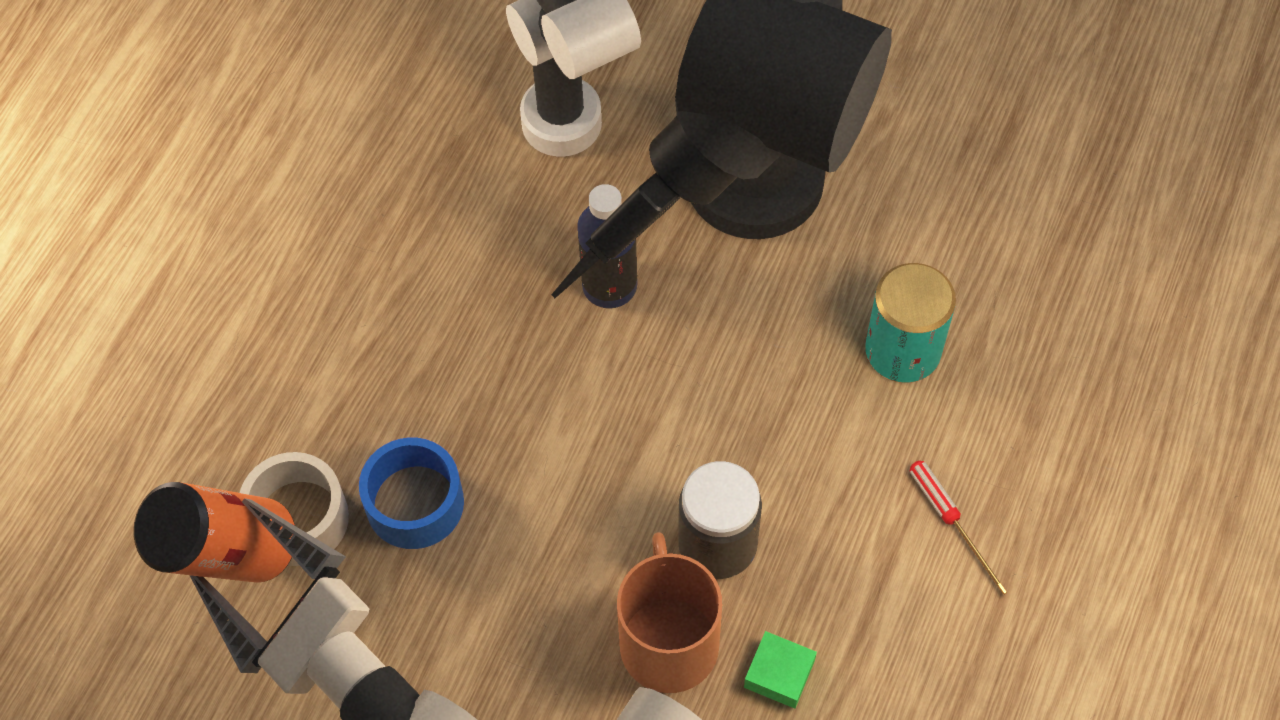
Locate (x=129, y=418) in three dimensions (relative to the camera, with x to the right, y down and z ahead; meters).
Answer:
(-0.491, 0.056, 1.823)

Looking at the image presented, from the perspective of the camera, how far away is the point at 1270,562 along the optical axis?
174.0cm

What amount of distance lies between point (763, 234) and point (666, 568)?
0.40m

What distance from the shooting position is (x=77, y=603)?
173.7 cm

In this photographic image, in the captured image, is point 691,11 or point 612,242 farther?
point 691,11

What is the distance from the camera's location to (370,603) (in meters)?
1.73

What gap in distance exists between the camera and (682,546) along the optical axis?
1.72 m

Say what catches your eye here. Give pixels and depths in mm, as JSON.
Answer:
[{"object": "can", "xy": [208, 534], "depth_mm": 1367}, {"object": "mug", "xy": [669, 620], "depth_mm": 1718}]

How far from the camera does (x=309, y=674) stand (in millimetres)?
1361

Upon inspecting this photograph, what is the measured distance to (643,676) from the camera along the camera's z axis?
1669 mm

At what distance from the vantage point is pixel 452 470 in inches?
68.53

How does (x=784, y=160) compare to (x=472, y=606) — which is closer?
(x=472, y=606)

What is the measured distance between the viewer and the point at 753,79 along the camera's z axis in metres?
1.28

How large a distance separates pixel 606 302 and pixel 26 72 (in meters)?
0.68

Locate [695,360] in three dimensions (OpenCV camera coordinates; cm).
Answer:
(5.4, 0.0, 184.4)

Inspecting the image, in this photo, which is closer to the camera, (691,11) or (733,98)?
(733,98)

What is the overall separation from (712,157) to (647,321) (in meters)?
0.55

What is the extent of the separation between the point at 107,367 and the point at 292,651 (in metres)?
0.59
